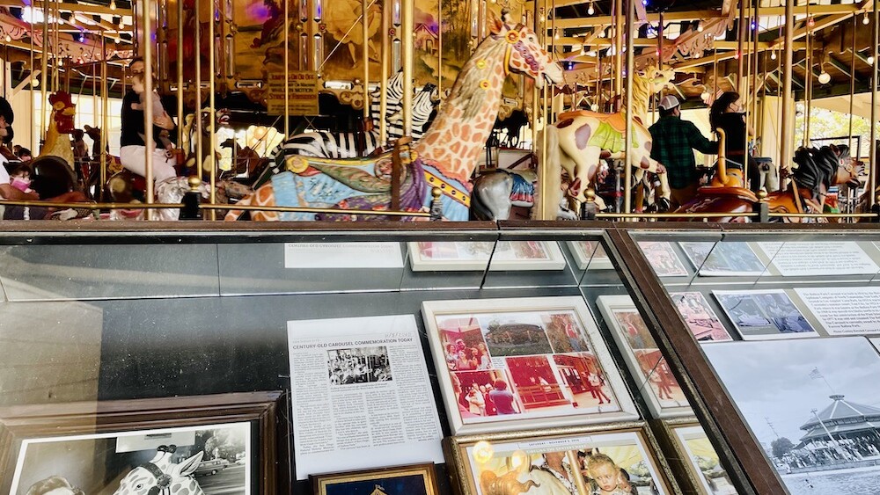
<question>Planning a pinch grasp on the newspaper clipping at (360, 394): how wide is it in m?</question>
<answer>Something like 0.25 m.</answer>
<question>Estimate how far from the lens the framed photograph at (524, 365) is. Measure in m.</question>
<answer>Close to 1.86 m.</answer>
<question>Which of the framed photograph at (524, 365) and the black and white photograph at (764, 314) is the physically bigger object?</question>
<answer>bigger is the framed photograph</answer>
